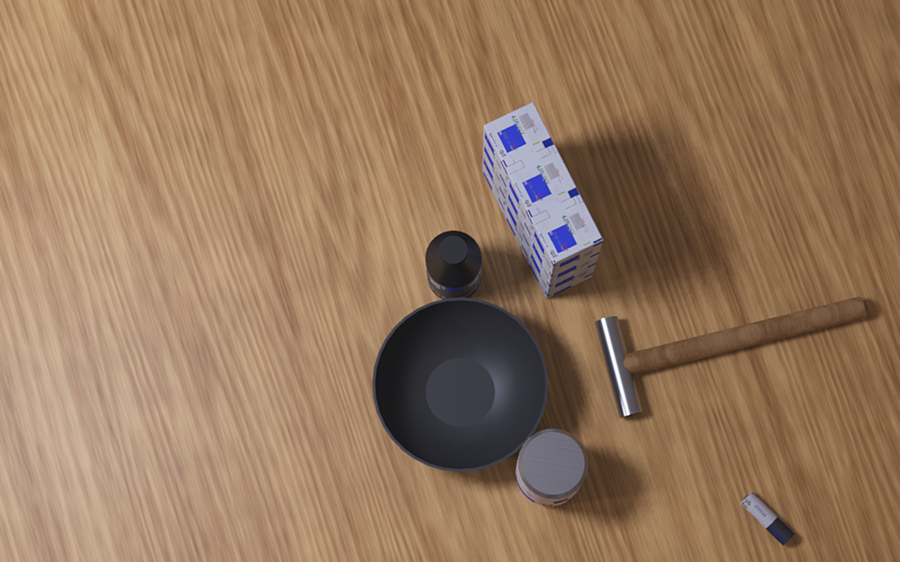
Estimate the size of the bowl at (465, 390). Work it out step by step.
Physical size ≈ 18.8 cm
Edges: (398, 323), (521, 446)
Size in the image = √((521 - 398)² + (446 - 323)²) = 174 px
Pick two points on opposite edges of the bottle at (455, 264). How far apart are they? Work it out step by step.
Physical size ≈ 5.9 cm
Edges: (425, 264), (481, 264)
Size in the image = 481 - 425 = 56 px
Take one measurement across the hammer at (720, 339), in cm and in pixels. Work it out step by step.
Physical size ≈ 29.2 cm
Edges: (607, 369), (863, 303)
Size in the image = √((863 - 607)² + (369 - 303)²) = 264 px
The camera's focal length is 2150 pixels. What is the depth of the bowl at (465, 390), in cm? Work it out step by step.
Depth = focal length · physical size / size in the image = 2150 · 18.8 / 174 = 232.3 cm
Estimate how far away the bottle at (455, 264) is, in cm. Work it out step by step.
Depth = focal length · physical size / size in the image = 2150 · 5.9 / 56 = 226.5 cm
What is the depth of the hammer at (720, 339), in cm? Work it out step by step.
Depth = focal length · physical size / size in the image = 2150 · 29.2 / 264 = 237.8 cm
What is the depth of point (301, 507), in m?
2.36
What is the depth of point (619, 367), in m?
2.36
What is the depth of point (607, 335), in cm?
236.9
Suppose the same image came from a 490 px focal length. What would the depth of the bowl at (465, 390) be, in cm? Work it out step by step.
Depth = focal length · physical size / size in the image = 490 · 18.8 / 174 = 52.9 cm
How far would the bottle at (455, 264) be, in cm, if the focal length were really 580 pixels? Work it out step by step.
Depth = focal length · physical size / size in the image = 580 · 5.9 / 56 = 61.1 cm
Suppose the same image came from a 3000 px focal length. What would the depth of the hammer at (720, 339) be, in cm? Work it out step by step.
Depth = focal length · physical size / size in the image = 3000 · 29.2 / 264 = 331.8 cm
